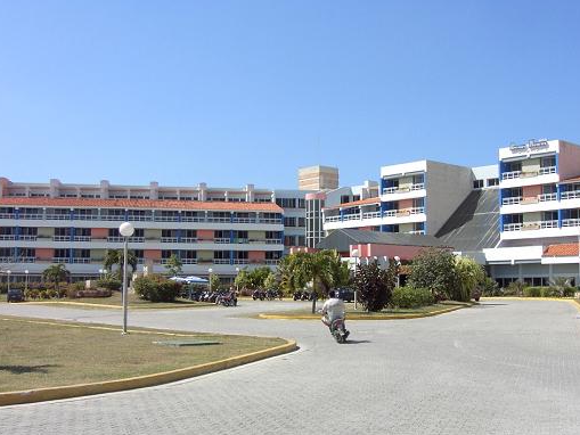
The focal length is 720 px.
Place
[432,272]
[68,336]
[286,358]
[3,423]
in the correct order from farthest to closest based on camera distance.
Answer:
[432,272], [68,336], [286,358], [3,423]

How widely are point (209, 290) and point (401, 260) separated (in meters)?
18.8

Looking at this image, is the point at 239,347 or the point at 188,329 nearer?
the point at 239,347

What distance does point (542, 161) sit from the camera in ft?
244

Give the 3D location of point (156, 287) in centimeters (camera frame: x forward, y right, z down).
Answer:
(4911, -907, 477)

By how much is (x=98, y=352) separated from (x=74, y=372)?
348cm

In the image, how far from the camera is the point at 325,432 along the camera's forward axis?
27.3 ft

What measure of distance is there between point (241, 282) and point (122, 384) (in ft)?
190

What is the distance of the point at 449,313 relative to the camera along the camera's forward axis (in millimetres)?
35735

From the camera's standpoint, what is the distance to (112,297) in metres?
54.3

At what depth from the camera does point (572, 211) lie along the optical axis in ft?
233

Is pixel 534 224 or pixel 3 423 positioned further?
pixel 534 224

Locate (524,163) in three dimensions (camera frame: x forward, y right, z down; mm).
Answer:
(76022, 24977, -5756)

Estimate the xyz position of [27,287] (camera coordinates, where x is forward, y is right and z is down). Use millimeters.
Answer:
(65233, -23598, 6312)

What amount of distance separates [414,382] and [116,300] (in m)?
41.8

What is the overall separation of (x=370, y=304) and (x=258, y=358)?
56.6 ft

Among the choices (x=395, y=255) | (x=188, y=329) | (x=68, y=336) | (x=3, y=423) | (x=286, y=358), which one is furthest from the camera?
(x=395, y=255)

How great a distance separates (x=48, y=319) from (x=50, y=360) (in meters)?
17.6

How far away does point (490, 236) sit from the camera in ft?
257

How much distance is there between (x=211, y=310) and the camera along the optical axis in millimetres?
42251

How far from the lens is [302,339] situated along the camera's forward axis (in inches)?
846

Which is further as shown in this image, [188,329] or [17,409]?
[188,329]

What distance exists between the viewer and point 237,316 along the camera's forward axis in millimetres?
35397
